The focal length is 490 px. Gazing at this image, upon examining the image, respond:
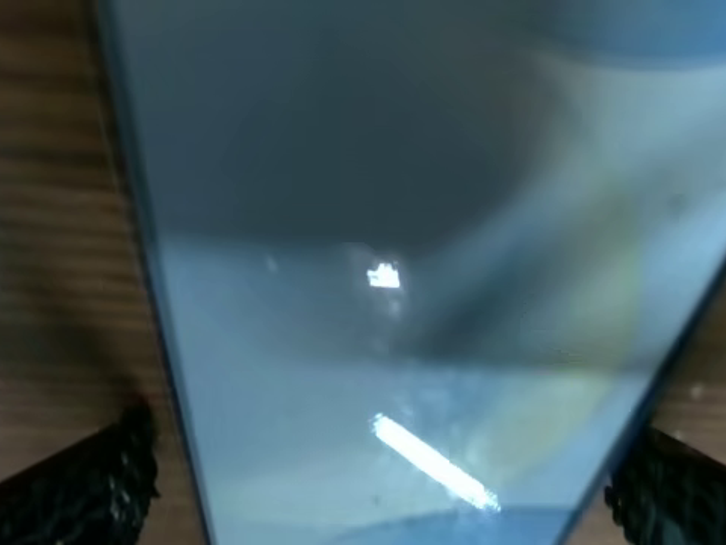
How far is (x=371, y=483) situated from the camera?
0.103 meters

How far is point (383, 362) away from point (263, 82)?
0.047 m

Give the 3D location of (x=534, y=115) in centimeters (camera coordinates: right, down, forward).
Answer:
(2.1, -1.9, 5.9)

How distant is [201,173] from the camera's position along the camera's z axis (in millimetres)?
67

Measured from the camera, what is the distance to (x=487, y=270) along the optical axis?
2.83 inches

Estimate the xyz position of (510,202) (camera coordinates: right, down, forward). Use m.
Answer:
(0.020, -0.010, 0.066)

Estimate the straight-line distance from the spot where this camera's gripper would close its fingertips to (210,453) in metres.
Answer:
0.036

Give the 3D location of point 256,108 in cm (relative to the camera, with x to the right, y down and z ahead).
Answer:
(-1.3, -2.0, 6.1)

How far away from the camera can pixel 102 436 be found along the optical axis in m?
0.086

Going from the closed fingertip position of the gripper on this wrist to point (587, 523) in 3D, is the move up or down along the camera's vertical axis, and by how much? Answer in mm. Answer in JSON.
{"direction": "down", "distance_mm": 24}

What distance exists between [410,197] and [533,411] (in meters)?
0.048

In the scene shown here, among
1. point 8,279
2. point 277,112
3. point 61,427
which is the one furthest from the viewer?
point 61,427

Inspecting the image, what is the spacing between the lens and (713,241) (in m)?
0.067

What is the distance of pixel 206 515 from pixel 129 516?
28 mm

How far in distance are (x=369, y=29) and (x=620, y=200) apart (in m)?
0.040

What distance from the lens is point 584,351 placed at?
0.079 m

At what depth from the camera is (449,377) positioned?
0.277 feet

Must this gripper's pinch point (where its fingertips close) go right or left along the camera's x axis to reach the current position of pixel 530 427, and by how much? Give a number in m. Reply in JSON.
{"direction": "right", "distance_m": 0.027}

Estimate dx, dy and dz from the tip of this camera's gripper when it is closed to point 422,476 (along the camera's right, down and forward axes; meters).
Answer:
(0.008, 0.008, 0.006)

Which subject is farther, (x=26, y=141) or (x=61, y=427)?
(x=61, y=427)

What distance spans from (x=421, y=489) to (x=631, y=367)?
5.0 cm

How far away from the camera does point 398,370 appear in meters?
0.084

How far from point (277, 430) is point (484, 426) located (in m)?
0.040

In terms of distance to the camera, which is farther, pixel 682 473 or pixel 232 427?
pixel 232 427

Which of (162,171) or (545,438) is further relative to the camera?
(545,438)

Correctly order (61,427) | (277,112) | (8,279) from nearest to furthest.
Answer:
(277,112) < (8,279) < (61,427)

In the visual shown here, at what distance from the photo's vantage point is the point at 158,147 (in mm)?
66
